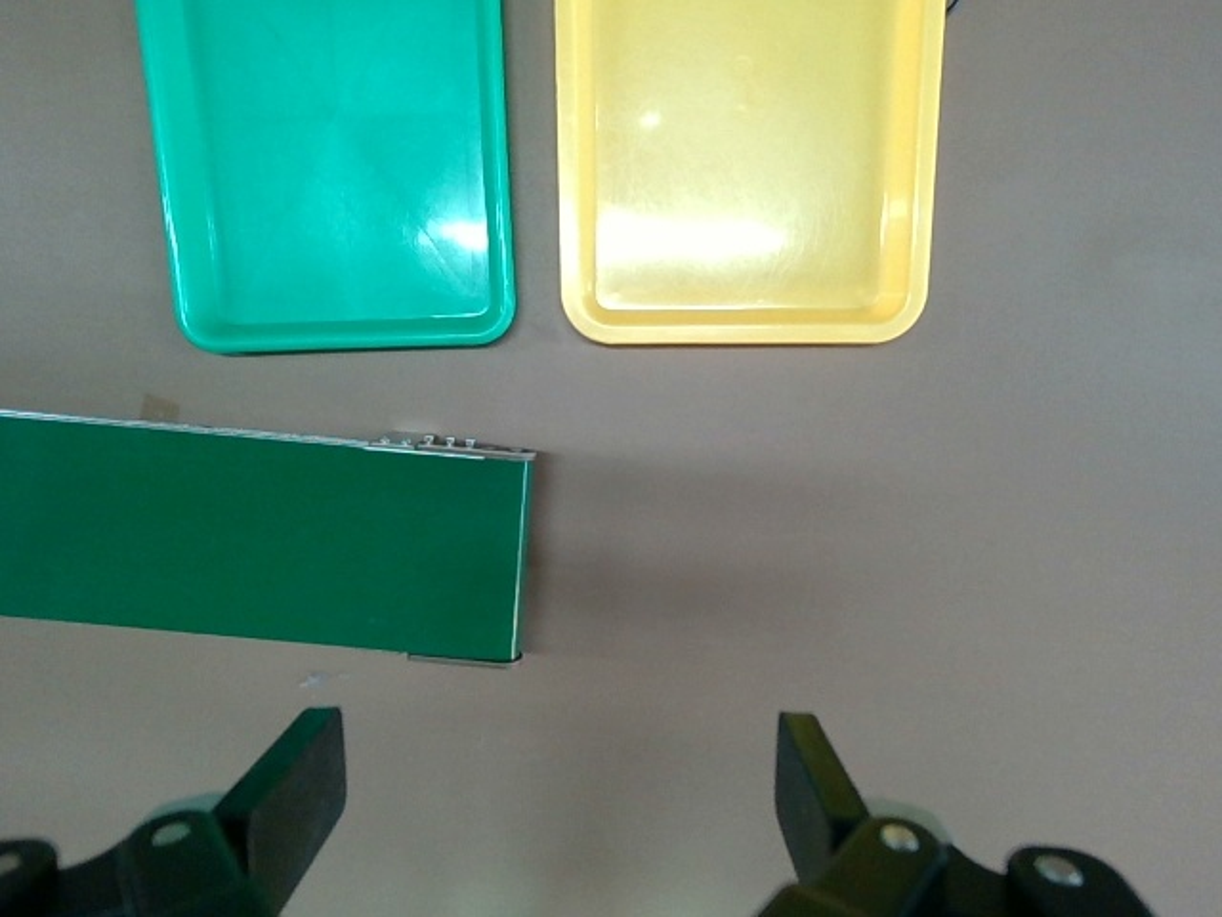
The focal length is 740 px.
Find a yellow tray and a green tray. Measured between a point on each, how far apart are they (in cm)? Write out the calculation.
Yellow tray: pixel (749, 144), depth ≈ 53.8 cm
Green tray: pixel (329, 132), depth ≈ 54.1 cm
Difference in the image plane ≈ 30.9 cm
Depth difference = 54.1 - 53.8 = 0.3 cm
Total distance = sqrt(difference in the image plane^2 + depth difference^2) = sqrt(30.9^2 + 0.3^2) = 30.9 cm
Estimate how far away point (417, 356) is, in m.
0.568
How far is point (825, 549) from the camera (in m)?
0.589
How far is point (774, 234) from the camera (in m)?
0.549
